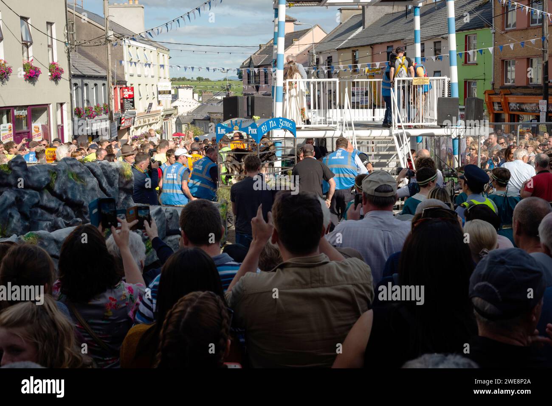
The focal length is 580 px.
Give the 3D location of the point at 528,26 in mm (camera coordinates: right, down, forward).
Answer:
(12366, -8659, 28500)

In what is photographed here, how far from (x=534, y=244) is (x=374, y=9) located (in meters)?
46.3

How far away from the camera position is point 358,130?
13.7 metres

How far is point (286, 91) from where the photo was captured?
13703 mm

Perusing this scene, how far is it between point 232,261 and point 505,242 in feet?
6.70

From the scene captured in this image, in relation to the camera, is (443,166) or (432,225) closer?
(432,225)

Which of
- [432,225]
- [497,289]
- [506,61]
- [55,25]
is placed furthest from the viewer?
[506,61]

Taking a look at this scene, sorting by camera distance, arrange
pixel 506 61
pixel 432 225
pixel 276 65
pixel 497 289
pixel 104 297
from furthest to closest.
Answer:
1. pixel 506 61
2. pixel 276 65
3. pixel 104 297
4. pixel 432 225
5. pixel 497 289

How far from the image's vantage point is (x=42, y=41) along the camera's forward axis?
73.6 feet

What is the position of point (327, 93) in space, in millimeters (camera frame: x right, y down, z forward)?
(1217, -2573, 13742)

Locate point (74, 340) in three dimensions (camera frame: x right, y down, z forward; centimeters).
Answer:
(-81, 55, 234)

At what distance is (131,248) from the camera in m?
3.90

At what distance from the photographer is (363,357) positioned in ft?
7.68

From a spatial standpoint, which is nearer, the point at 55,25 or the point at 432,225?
the point at 432,225

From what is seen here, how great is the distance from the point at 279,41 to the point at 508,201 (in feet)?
24.4

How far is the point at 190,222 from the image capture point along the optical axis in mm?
3277

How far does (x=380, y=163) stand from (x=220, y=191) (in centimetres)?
512

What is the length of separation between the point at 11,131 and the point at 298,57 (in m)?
46.3

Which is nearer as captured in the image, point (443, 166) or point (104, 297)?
point (104, 297)

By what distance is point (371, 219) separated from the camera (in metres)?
4.30

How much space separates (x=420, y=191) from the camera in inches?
232

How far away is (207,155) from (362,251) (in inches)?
225

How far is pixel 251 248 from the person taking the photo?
10.0 feet
